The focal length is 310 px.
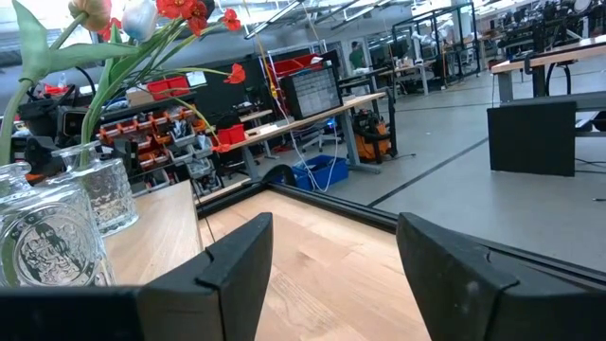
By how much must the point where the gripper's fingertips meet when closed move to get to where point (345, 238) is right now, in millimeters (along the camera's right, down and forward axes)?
(56, 89, 385)

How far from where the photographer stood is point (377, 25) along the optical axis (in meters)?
5.344

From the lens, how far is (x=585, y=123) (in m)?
2.104

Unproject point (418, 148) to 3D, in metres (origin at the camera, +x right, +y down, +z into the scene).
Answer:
(1.371, -0.281, 3.678)

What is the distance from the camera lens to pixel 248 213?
715 millimetres

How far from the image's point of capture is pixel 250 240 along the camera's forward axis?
0.080 m

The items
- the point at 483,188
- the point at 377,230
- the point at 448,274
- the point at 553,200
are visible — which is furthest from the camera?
the point at 483,188

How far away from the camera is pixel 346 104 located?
9.881 ft

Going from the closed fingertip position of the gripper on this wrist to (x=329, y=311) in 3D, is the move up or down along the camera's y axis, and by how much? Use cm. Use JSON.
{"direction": "down", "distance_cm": 14.3}

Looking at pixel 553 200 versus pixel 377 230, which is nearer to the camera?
pixel 377 230

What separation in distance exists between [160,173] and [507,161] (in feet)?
9.004

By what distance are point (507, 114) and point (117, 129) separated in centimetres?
290.7

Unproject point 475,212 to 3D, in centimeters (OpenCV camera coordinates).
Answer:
(115.2, 27.5, 204.0)

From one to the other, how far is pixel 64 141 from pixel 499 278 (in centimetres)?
67.5

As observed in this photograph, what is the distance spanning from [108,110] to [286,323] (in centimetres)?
240.4

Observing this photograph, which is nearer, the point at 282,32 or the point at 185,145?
the point at 185,145

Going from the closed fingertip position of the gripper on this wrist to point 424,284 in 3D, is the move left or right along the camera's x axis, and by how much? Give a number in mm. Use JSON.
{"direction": "right", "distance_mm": 23}

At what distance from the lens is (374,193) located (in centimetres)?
280.7

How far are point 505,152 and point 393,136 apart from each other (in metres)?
1.276

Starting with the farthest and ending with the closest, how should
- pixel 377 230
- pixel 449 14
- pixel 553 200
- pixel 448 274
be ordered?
1. pixel 449 14
2. pixel 553 200
3. pixel 377 230
4. pixel 448 274

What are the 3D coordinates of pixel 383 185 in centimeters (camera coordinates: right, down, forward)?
(75.7, 13.0, 293.8)

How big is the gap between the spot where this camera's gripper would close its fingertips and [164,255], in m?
0.196

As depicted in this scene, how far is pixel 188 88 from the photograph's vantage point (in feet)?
7.975

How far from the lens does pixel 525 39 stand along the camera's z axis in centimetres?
226.9

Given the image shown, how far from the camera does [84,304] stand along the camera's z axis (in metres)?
0.035
